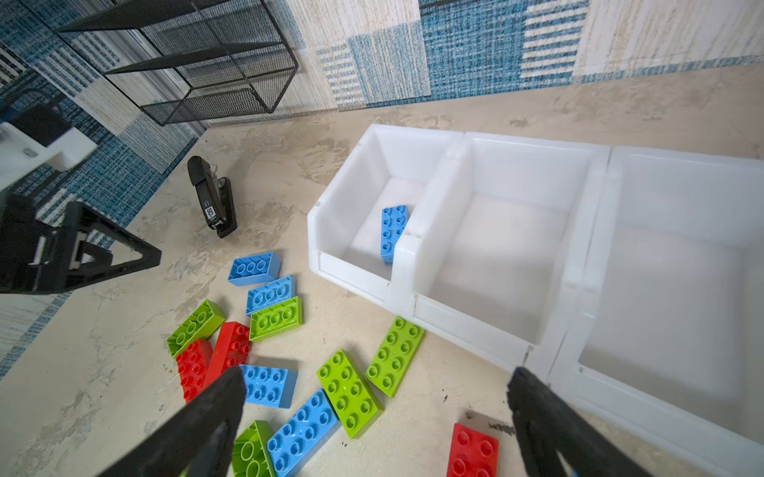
Question: Which way should the gripper move sideways to back away from the blue studded plastic brick at [311, 426], left or right, from the camera's view?
Answer: right

Question: In the picture, if the red lego at [473, 459] slid a little to the right, would the sideways gap between the red lego at [473, 459] and the blue studded plastic brick at [311, 426] widen?
Answer: yes

